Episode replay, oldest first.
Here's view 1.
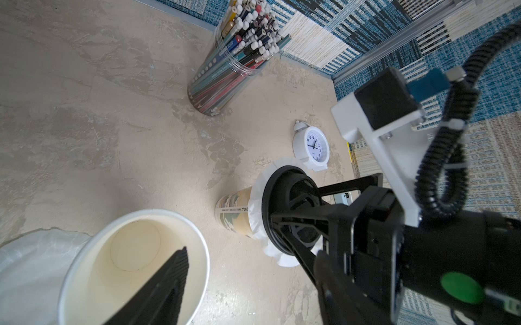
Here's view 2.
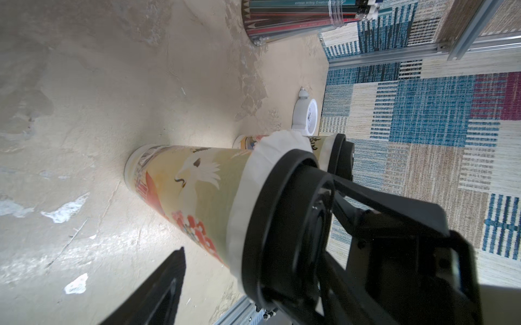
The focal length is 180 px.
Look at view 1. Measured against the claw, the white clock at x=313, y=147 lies right.
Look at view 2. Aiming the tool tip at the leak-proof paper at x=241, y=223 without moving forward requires 0.5cm left and 2.2cm up.
